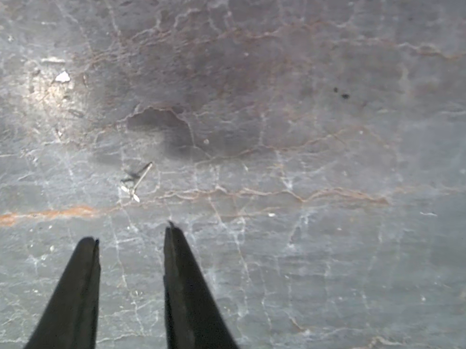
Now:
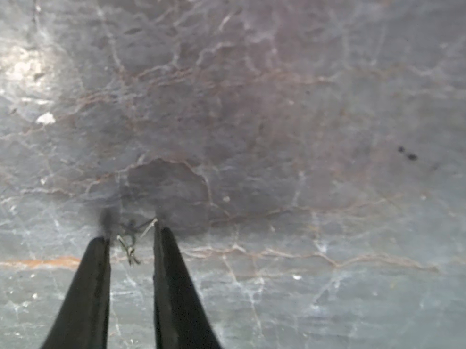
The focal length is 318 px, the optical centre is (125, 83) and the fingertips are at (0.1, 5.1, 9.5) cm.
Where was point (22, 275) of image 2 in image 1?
[41, 226]
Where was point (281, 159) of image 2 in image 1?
[245, 103]
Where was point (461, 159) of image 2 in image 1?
[383, 96]
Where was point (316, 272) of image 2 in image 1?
[287, 210]
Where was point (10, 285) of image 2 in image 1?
[31, 238]
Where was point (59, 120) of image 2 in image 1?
[72, 78]
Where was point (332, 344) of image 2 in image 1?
[311, 286]
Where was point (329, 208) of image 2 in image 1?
[288, 146]
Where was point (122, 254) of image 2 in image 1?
[125, 200]
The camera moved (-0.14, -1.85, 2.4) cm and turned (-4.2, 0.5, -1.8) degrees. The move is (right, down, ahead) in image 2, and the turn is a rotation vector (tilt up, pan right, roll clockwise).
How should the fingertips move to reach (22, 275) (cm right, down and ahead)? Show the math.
Same point in image 1: (41, 226)
Lens distortion: small
Corrected for the turn = (41, 226) rotated by (4.2, -0.5, 1.8) degrees = (37, 196)
Shift in y = 196 - 275 = -79 px
Pixels from centre = 196 - 83 = 113 px
Depth = (focal length · move down - pixels from centre · move ahead) / shift = (318 · (-1.85) - 113 · 2.4) / (-79) = (-588.3 - 271.2) / (-79) = -859.5 / (-79) = 10.9 cm
Right of the camera ≈ -3.6 cm
Down from the camera ≈ 6.2 cm
From the fingertips = (right, down, depth) - fingertips = (-3.6, 6.2, 10.9) - (0.1, 5.1, 9.5) = (-3.7, 1.1, 1.4) cm
Between the fingers? maybe
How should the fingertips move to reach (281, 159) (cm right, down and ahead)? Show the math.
Same point in image 1: (245, 103)
Lens distortion: small
Corrected for the turn = (245, 103) rotated by (4.2, -0.5, 1.8) degrees = (241, 83)
Shift in y = 83 - 159 = -76 px
Pixels from centre = 83 - 83 = 0 px
Depth = (focal length · move down - pixels from centre · move ahead) / shift = (318 · (-1.85) - 0 · 2.4) / (-76) = (-588.3 - 0) / (-76) = -588.3 / (-76) = 7.7 cm
Right of the camera = (x - centre x) · depth / focal length = (281 - 125) · 7.7 / 318 = 3.8 cm
Down from the camera = (y - centre y) · depth / focal length = (159 - 83) · 7.7 / 318 = 1.8 cm
From the fingertips = (right, down, depth) - fingertips = (3.8, 1.8, 7.7) - (0.1, 5.1, 9.5) = (3.7, -3.3, -1.8) cm
Between the fingers? no
